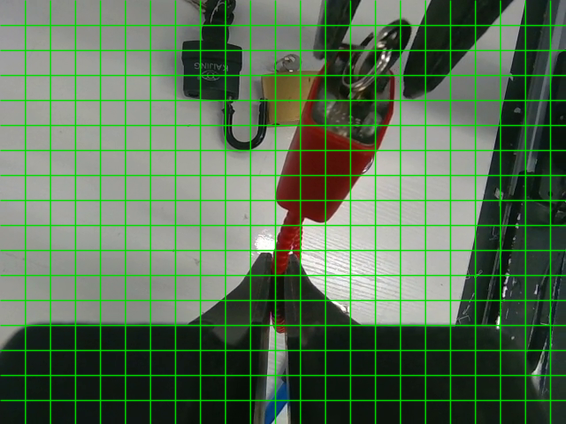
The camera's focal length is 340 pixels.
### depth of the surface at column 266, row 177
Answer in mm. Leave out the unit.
341

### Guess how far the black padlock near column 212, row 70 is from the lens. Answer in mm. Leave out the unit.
321

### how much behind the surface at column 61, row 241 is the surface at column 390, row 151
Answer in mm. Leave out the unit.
62

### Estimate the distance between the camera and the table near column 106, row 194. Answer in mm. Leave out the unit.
315

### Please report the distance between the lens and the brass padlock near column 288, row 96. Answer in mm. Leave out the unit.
337

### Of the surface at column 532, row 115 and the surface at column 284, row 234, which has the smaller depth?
surface at column 284, row 234

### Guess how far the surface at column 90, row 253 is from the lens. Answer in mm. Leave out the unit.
306

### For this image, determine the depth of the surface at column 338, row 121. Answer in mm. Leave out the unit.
72

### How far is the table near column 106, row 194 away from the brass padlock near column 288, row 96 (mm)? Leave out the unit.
195

